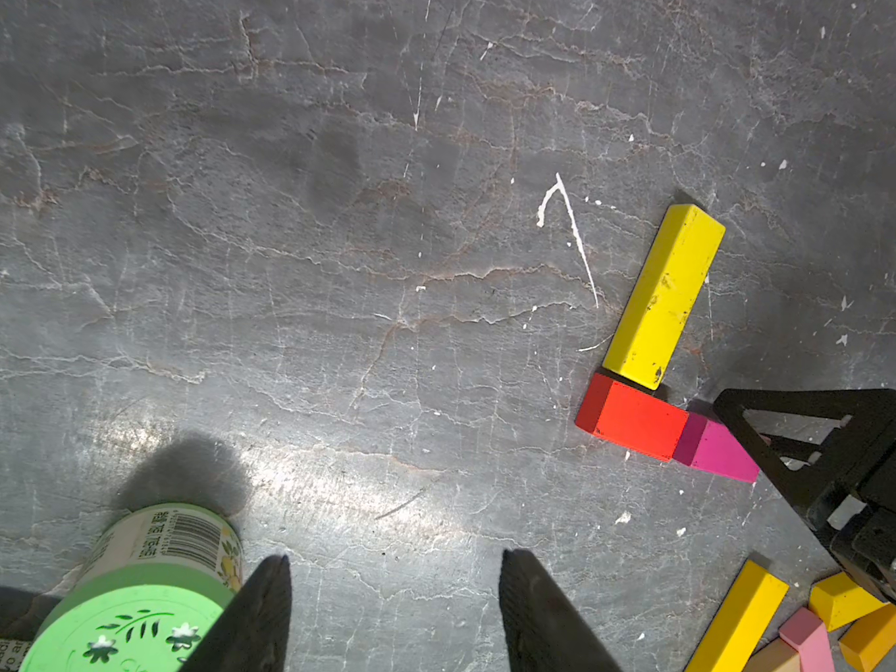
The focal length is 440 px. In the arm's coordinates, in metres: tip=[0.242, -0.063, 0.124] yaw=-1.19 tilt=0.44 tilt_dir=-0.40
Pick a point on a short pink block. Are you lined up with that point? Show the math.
Short pink block: pixel (804, 632)
Where the gripper would land: (318, 416)
Gap right in the image ≈ 0.354 m
Gap up in the image ≈ -0.193 m
Image right, in the arm's axes = (cos(yaw), sin(yaw)) = (cos(-1.19), sin(-1.19)) = (0.372, -0.928)
Image up, in the arm's axes = (-sin(yaw), cos(yaw)) = (0.928, 0.372)
Move = gap right × image right + gap up × image up = 0.354 × (0.372, -0.928) + (-0.193) × (0.928, 0.372) = (-0.047, -0.400) m
Target = tip + move = (0.242, -0.063) + (-0.047, -0.400) = (0.195, -0.463) m
Distance to move = √((-0.047)² + (-0.400)²) = 0.403 m
Lined up (within 0.02 m)? 0.403 ≥ 0.02, so no
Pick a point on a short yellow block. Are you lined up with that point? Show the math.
Short yellow block: pixel (843, 601)
Where the gripper would land: (318, 416)
Gap right in the image ≈ 0.385 m
Gap up in the image ≈ -0.174 m
Image right, in the arm's axes = (cos(yaw), sin(yaw)) = (cos(-1.19), sin(-1.19)) = (0.372, -0.928)
Image up, in the arm's axes = (-sin(yaw), cos(yaw)) = (0.928, 0.372)
Move = gap right × image right + gap up × image up = 0.385 × (0.372, -0.928) + (-0.174) × (0.928, 0.372) = (-0.018, -0.422) m
Target = tip + move = (0.242, -0.063) + (-0.018, -0.422) = (0.224, -0.485) m
Distance to move = √((-0.018)² + (-0.422)²) = 0.422 m
Lined up (within 0.02 m)? 0.422 ≥ 0.02, so no
